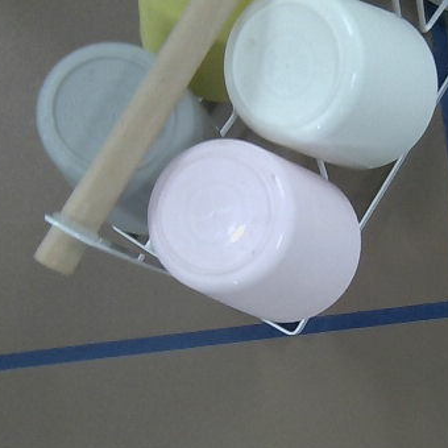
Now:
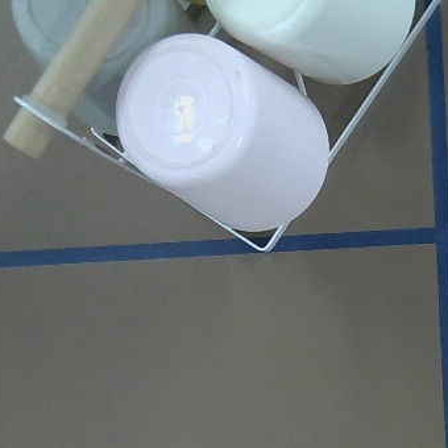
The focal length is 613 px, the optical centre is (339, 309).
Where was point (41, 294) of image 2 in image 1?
[66, 394]
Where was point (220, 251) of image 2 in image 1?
[247, 337]
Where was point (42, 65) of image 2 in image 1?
[71, 180]
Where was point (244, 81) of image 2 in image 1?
[279, 183]
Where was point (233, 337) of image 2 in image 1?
[266, 426]
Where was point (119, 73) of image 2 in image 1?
[149, 180]
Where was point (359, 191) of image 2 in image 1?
[385, 268]
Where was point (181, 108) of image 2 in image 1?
[216, 214]
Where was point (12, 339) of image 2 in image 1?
[38, 442]
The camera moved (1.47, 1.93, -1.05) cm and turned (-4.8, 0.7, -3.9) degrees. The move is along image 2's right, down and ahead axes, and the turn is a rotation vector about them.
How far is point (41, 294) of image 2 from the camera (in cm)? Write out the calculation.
Match in image 1: (66, 394)
Lens distortion: small
Without the rotation = (66, 394) rotated by (4.8, -0.7, 3.9) degrees = (55, 324)
Disparity in y = 324 - 294 = 30 px
Pixels from centre = 324 - 309 = 15 px
Depth = (focal length · move down - pixels from centre · move ahead) / disparity = (613 · 1.93 - 15 · (-1.05)) / 30 = (1183.09 - (-15.75)) / 30 = 1198.84 / 30 = 40.0 cm
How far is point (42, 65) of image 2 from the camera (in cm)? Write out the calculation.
Match in image 1: (71, 180)
Lens distortion: small
Without the rotation = (71, 180) rotated by (4.8, -0.7, 3.9) degrees = (67, 106)
Disparity in y = 106 - 65 = 41 px
Pixels from centre = 106 - 309 = -203 px
Depth = (focal length · move down - pixels from centre · move ahead) / disparity = (613 · 1.93 - (-203) · (-1.05)) / 41 = (1183.09 - 213.15) / 41 = 969.94 / 41 = 23.7 cm
